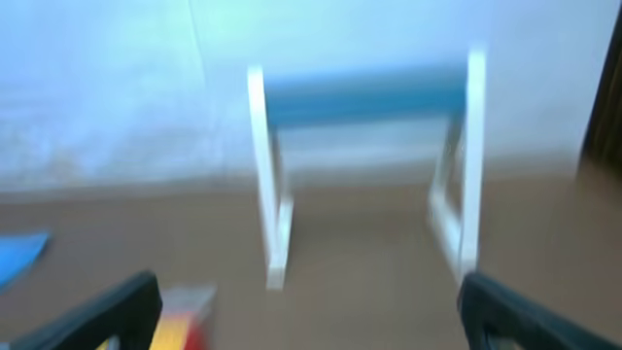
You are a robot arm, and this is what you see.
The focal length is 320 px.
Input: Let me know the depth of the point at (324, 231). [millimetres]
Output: Roughly 556 millimetres.
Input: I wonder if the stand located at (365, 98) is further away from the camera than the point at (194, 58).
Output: No.
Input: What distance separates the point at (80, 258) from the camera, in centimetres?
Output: Close to 56 centimetres.
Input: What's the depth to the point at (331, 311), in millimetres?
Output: Maybe 418 millimetres.
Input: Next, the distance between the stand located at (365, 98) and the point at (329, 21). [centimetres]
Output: I get 27 centimetres.
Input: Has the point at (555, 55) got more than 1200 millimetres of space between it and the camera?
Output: No.
